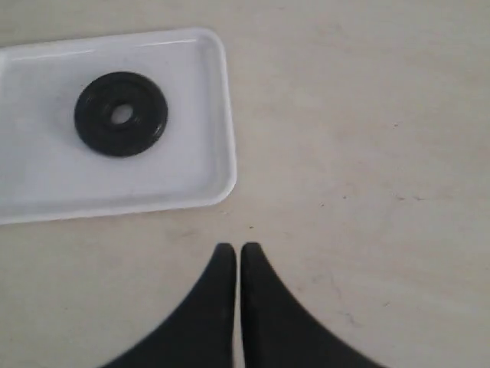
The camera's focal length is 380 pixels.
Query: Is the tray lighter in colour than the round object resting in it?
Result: Yes, it is lighter.
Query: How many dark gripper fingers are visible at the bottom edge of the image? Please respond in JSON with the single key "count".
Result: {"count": 2}
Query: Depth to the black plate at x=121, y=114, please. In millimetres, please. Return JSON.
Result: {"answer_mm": 384}
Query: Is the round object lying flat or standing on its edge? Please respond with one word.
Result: Flat
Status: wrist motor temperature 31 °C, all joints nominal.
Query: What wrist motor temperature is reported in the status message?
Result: The reported wrist motor temperature is 31 °C.
